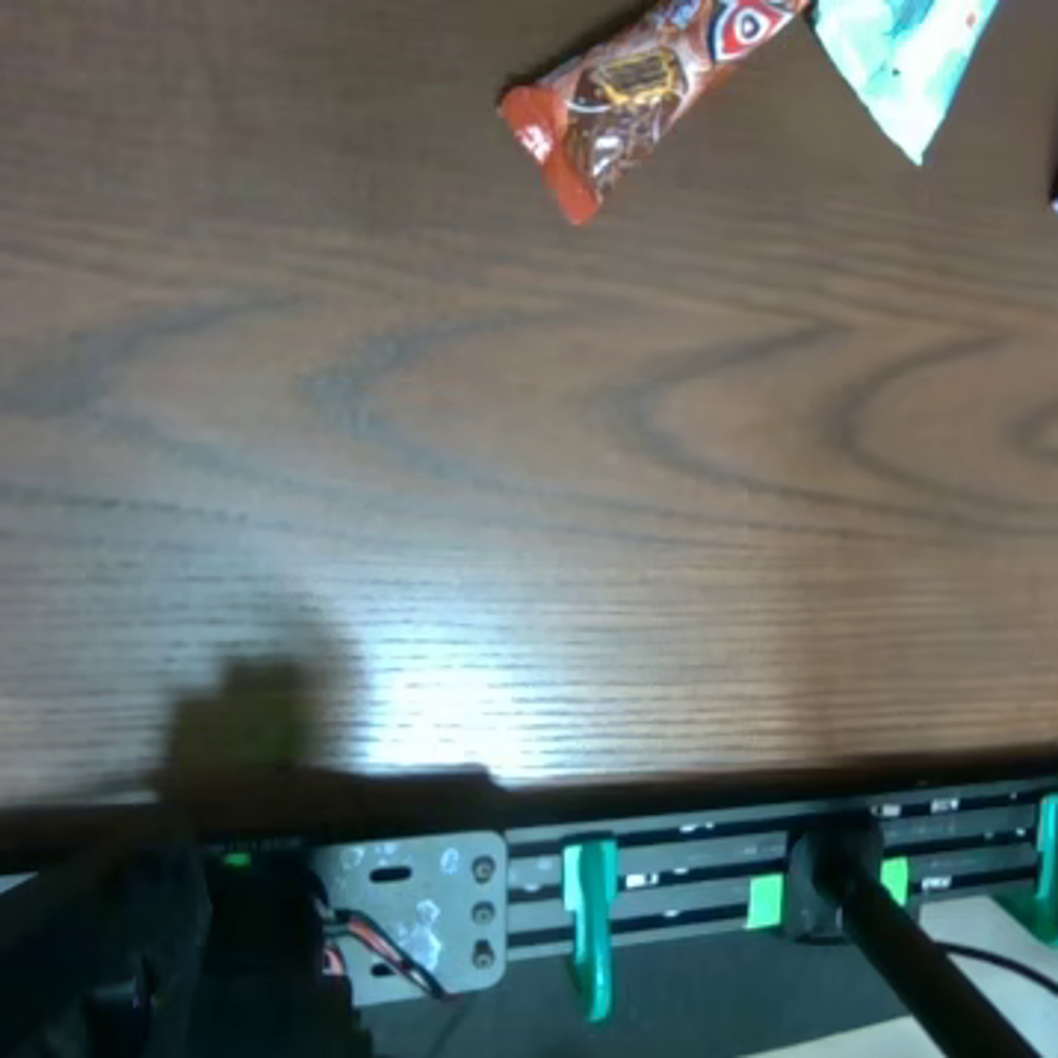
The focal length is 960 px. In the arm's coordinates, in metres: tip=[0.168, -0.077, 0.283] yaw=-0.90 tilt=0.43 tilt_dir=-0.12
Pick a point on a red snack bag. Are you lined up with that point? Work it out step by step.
Red snack bag: at (598, 113)
Going straight down, the gripper lands at: (424, 502)
Error right in the picture ≈ 0.065 m
Error up in the picture ≈ 0.143 m
Picture right, in the arm's axes = (cos(yaw), sin(yaw)) = (cos(-0.90), sin(-0.90)) = (0.622, -0.783)
Picture up, in the arm's axes = (-sin(yaw), cos(yaw)) = (0.783, 0.622)
Move = error right × picture right + error up × picture up = 0.065 × (0.622, -0.783) + 0.143 × (0.783, 0.622) = (0.152, 0.038) m
Target = tip + move = (0.168, -0.077) + (0.152, 0.038) = (0.320, -0.039) m
Distance to move = √(0.152² + 0.038²) = 0.157 m
Lined up (within 0.02 m)? 0.157 ≥ 0.02, so no
